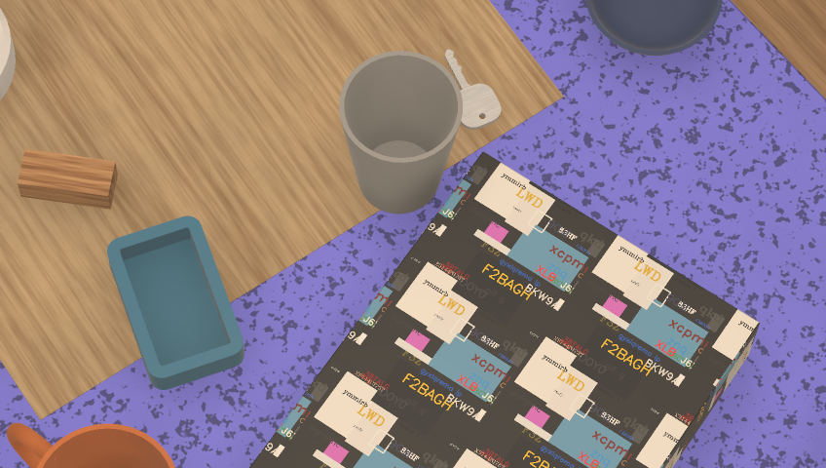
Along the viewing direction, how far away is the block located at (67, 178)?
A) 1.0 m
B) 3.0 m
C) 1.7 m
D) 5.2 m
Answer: C
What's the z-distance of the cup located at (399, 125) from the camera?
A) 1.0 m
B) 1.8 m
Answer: B
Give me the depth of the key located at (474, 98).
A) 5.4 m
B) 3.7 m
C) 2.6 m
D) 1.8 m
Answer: D
